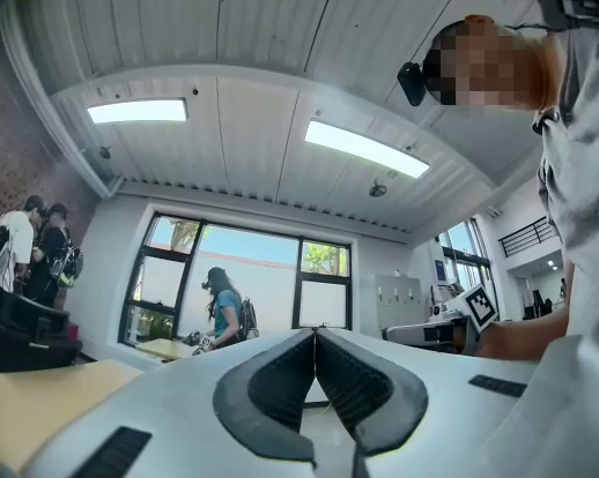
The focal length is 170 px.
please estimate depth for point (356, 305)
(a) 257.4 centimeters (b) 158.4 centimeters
a
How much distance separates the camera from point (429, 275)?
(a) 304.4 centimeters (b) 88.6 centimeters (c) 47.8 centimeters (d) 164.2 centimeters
a
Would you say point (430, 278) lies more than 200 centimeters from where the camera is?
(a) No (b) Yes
b
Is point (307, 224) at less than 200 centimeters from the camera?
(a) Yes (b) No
b
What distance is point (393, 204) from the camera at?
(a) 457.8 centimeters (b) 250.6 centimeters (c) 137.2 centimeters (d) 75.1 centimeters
b
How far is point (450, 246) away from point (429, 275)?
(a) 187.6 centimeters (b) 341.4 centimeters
a
